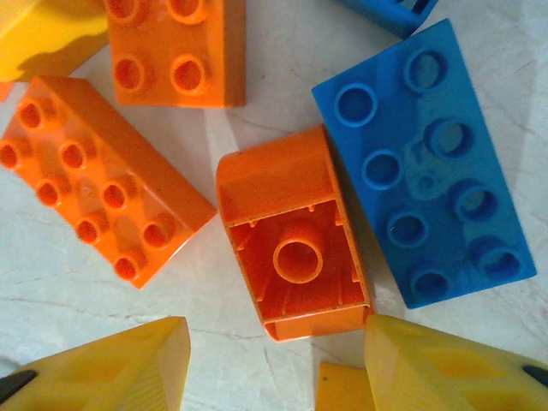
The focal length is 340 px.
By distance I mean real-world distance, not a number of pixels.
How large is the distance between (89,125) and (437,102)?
91mm

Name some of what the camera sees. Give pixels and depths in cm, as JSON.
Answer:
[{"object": "orange lego", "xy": [294, 247], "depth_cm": 9.6}]

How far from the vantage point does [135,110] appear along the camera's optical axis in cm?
11.0

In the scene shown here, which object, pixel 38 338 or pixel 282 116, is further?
pixel 38 338

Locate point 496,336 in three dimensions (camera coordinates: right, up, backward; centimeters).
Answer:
(7.3, -4.1, -10.7)

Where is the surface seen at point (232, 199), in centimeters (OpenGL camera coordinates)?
(-1.0, 0.2, -9.1)

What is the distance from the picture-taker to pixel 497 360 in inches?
2.54

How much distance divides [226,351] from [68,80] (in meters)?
0.110

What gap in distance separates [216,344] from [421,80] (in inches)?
4.52

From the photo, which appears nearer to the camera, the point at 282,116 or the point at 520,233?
the point at 520,233

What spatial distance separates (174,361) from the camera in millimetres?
80

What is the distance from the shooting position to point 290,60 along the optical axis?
0.314ft

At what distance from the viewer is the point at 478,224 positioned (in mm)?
79

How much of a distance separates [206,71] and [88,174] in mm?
48

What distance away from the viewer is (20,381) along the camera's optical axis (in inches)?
2.37

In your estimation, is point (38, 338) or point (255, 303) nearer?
point (255, 303)

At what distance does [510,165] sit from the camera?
9.2 cm

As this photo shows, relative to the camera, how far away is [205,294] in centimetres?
12.6
